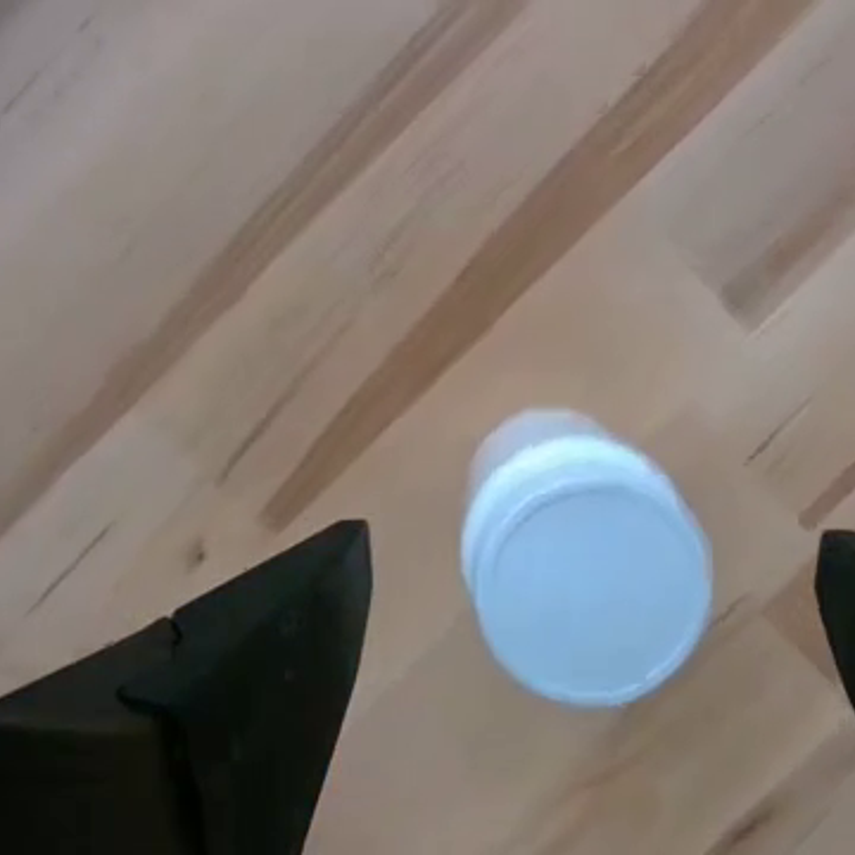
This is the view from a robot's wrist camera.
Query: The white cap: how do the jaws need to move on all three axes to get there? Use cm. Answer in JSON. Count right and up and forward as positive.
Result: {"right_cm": -0.3, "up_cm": 0.1, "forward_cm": 0.3}
